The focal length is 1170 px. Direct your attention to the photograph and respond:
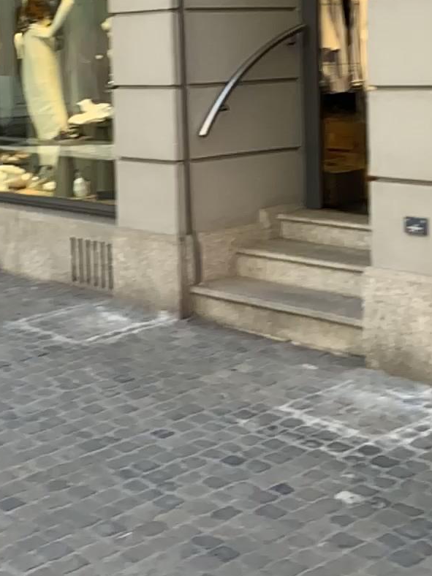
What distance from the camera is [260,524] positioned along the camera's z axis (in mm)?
3864

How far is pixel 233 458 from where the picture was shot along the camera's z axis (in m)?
4.39

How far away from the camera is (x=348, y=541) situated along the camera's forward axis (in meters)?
3.72

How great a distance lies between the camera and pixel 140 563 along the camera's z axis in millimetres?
3656
